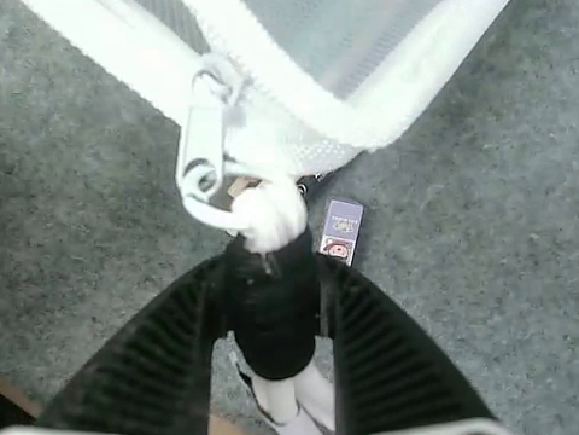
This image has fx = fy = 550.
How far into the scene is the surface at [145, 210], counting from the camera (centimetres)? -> Estimated at 25.5 cm.
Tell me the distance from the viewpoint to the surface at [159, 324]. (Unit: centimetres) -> It's roughly 10.5 cm from the lens.
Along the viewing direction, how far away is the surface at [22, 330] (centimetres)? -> It's 26.3 cm away.
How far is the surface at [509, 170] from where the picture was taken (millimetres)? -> 260 mm.
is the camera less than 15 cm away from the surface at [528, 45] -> No
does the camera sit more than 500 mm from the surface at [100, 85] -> No
